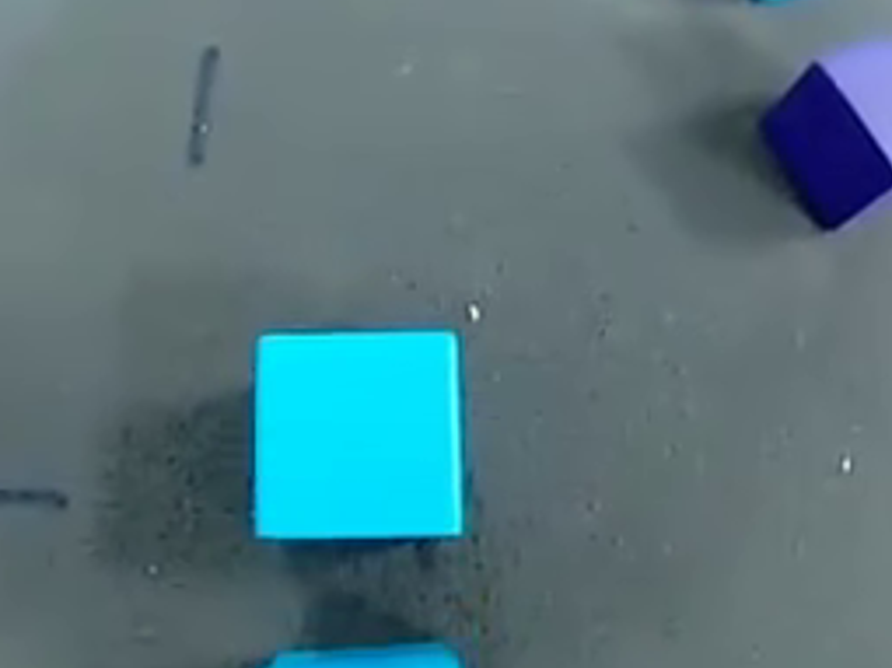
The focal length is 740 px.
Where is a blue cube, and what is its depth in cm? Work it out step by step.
Location: (358, 410)
Edges: (257, 435), (459, 435)
Span in pixels = 459 - 257 = 202 px
Real span ≈ 2.9 cm
Depth = focal length * real span / span in pixels = 740 * 2.9 / 202 = 10.6 cm
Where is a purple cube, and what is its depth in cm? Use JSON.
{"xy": [865, 120], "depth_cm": 11.1}
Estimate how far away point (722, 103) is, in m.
0.144
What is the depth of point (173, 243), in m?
0.143
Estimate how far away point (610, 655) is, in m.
0.128
